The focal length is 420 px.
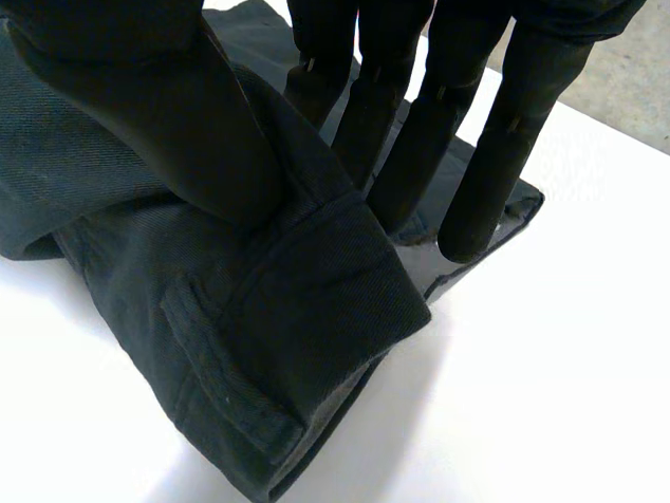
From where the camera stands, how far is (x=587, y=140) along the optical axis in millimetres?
551

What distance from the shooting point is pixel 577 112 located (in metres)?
0.605

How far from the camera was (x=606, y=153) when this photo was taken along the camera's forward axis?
1.764 feet

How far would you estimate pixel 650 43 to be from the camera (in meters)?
0.545

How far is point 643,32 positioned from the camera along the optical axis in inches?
21.43

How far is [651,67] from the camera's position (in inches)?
21.87

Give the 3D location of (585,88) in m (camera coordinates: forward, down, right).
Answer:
(0.606, -0.240, 0.369)

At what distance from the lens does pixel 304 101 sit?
0.132 meters

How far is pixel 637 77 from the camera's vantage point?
0.568 metres

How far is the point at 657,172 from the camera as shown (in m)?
0.535
